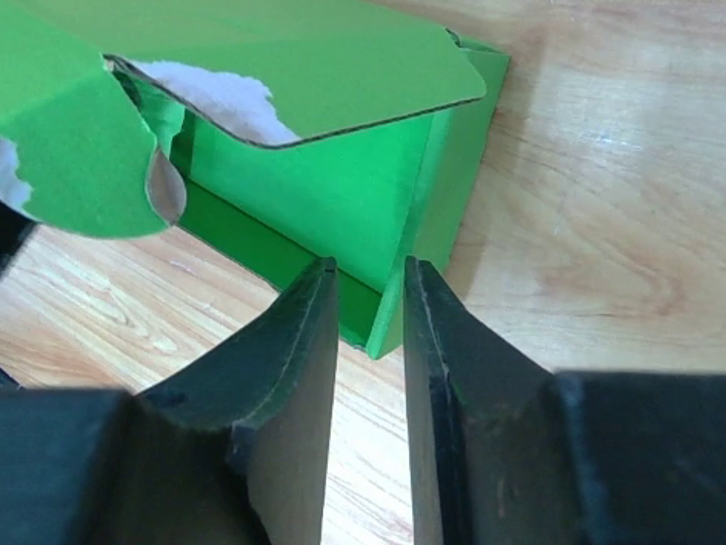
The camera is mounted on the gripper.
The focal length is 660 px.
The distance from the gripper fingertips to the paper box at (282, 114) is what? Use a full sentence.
The distance separating the paper box from the fingertips is 5.9cm.

